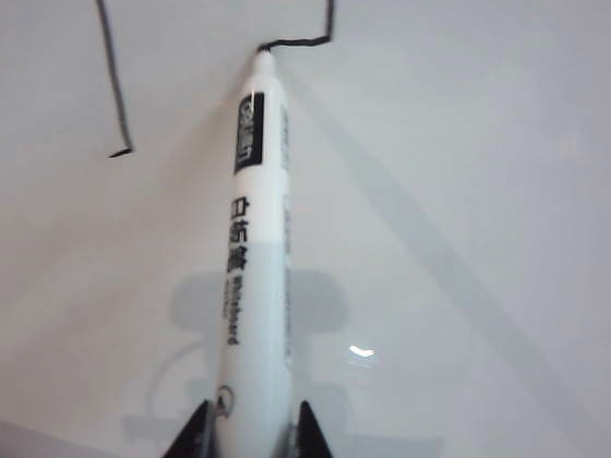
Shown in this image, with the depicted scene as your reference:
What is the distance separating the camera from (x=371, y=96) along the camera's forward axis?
6.47 inches

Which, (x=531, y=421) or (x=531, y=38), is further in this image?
(x=531, y=421)

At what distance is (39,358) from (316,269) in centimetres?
22.5

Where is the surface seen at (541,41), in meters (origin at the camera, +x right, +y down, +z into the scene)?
(0.067, -0.053, 0.141)

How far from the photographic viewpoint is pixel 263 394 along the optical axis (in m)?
0.092

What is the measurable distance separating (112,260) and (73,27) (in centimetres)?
11.5

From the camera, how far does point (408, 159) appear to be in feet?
0.572

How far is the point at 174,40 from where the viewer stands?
0.172m

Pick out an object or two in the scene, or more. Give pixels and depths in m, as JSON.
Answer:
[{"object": "marker pen", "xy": [255, 266], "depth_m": 0.111}, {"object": "upright stroke", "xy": [110, 64], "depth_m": 0.184}]

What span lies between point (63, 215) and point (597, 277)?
23.2 cm

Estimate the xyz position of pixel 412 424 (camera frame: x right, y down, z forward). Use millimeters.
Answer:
(56, 103, 263)

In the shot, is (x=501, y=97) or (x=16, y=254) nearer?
(x=501, y=97)

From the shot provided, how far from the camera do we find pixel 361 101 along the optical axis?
0.545 ft

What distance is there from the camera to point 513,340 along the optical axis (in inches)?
8.29

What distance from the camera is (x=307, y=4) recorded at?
15.3 centimetres

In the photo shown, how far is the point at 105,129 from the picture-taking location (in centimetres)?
20.3

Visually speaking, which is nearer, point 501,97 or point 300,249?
point 501,97
